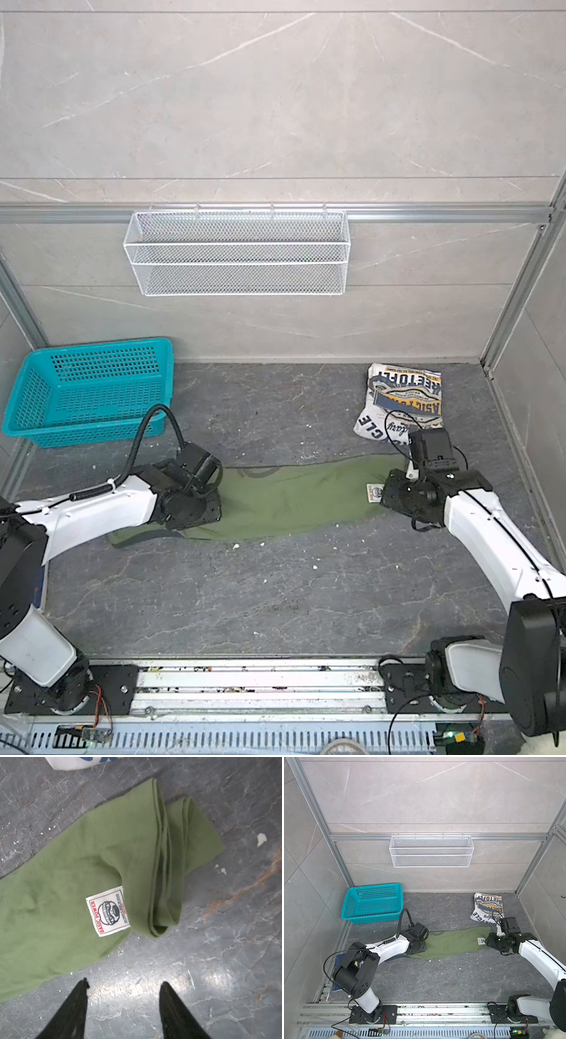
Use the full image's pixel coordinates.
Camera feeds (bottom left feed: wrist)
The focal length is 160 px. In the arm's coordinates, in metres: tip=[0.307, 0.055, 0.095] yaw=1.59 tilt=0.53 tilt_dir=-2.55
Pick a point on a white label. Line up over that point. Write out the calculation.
White label: at (109, 912)
Going straight down, the gripper lands at: (145, 944)
Gap right in the picture ~ -0.029 m
Gap up in the picture ~ 0.036 m
Picture right, in the arm's axes = (cos(yaw), sin(yaw)) = (cos(1.59), sin(1.59)) = (-0.019, 1.000)
Picture up, in the arm's axes = (-sin(yaw), cos(yaw)) = (-1.000, -0.019)
Move = gap right * picture right + gap up * picture up = -0.029 * (-0.019, 1.000) + 0.036 * (-1.000, -0.019) = (-0.035, -0.030) m
Goal = tip + move = (0.307, 0.055) + (-0.035, -0.030) = (0.272, 0.025) m
Distance to move = sqrt((-0.035)**2 + (-0.030)**2) = 0.046 m
Lined up before moving (within 0.02 m)? 0.046 >= 0.02, so no
